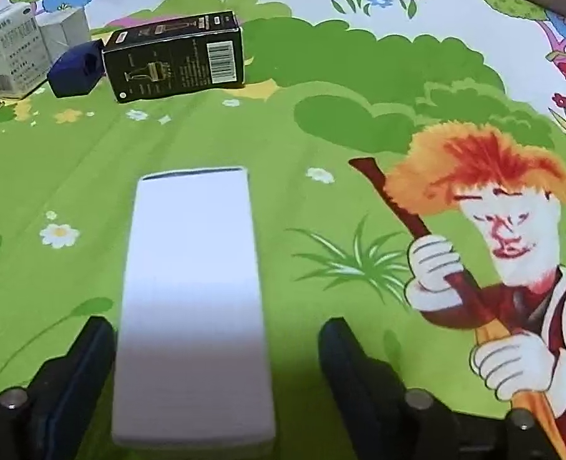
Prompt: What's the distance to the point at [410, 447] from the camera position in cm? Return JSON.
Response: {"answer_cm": 6.9}

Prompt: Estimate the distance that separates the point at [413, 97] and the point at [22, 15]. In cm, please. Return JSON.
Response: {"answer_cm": 28.2}

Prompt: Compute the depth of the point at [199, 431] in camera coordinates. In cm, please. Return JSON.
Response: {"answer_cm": 8.6}

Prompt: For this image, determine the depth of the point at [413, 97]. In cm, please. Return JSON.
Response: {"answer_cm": 22.6}

